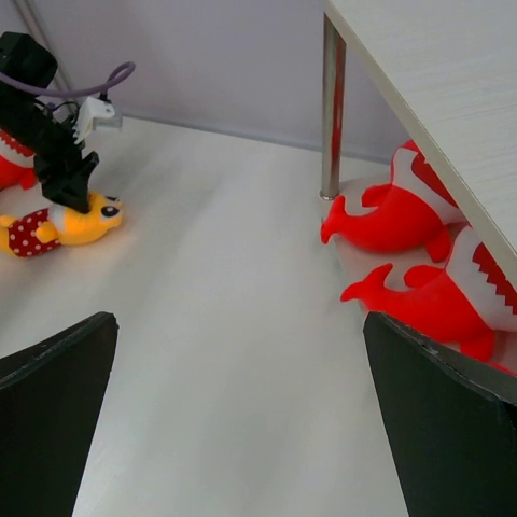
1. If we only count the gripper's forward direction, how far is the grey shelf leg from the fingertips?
The grey shelf leg: 38.2 cm.
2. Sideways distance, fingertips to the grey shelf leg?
9.5 cm to the right, roughly.
